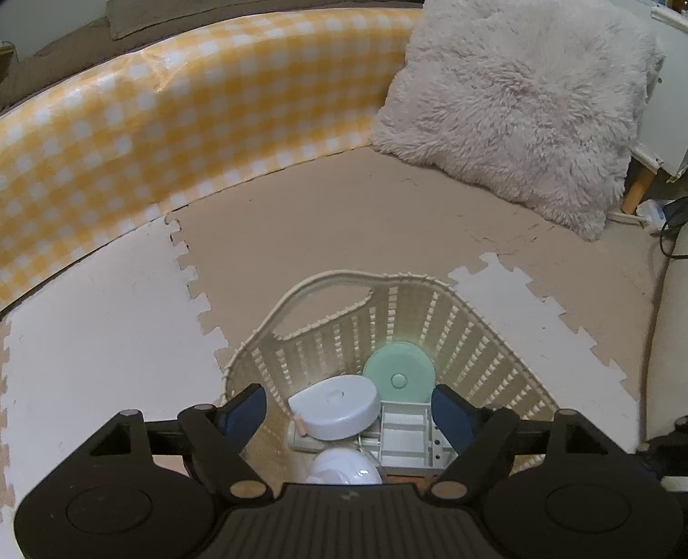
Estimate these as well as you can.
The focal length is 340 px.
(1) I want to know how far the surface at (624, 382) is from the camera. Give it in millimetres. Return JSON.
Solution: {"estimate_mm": 229}
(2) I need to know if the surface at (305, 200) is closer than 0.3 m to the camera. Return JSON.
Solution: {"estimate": false}
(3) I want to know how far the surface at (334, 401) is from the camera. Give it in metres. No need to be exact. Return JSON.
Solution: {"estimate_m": 0.20}
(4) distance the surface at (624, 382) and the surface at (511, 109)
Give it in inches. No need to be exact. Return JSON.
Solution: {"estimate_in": 13}
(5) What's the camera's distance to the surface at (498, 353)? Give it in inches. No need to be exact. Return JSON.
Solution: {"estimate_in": 6}
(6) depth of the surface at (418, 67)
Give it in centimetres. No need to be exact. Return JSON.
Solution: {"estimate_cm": 39}
